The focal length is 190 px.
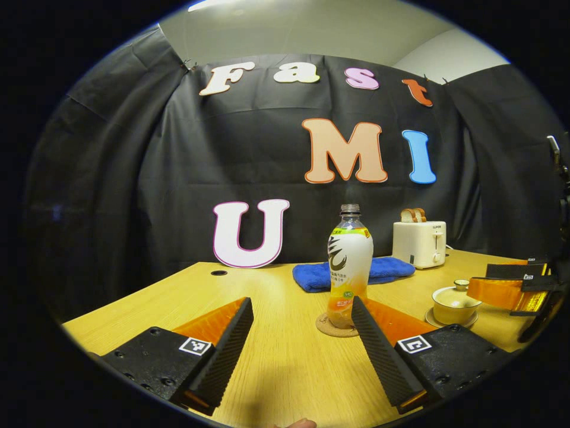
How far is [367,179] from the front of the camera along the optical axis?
0.746m

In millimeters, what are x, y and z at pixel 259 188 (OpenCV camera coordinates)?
(-105, -121, 774)

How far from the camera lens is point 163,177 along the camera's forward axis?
689 millimetres

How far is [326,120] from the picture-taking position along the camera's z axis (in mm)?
733

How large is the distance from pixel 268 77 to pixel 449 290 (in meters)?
1.181

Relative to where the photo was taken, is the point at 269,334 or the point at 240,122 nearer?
the point at 269,334

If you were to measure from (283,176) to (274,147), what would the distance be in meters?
0.155

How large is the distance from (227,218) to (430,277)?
772mm

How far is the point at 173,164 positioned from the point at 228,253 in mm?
510

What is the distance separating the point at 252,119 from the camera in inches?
30.08

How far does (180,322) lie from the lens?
245mm

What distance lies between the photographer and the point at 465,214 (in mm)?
701

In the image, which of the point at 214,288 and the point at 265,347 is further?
the point at 214,288

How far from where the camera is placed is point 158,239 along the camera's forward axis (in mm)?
643

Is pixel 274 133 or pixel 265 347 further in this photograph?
pixel 274 133

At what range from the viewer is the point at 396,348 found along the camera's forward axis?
57 millimetres

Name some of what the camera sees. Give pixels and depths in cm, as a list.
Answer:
- coaster [336, 326]: 24.0 cm

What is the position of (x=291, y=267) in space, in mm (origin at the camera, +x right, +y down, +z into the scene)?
(20, 221, 672)
